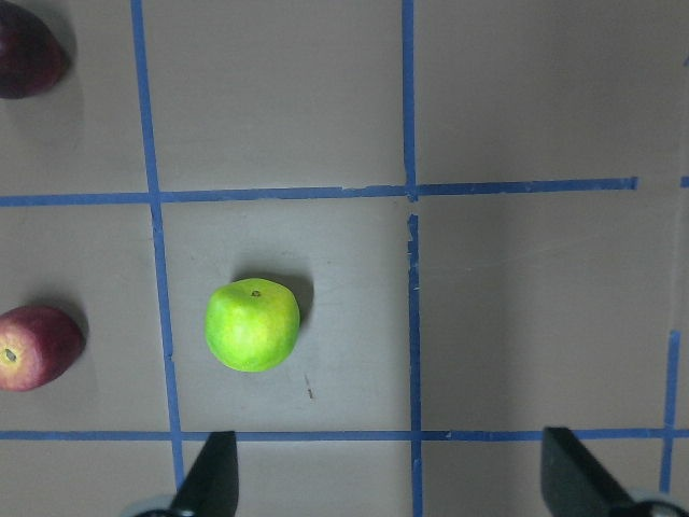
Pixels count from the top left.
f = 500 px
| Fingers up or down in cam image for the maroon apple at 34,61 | Up. |
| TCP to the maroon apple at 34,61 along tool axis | 270 mm. |
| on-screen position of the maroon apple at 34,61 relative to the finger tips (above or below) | Above. |
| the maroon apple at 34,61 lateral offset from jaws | 272 mm left. |
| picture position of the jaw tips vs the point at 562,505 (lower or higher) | Higher. |
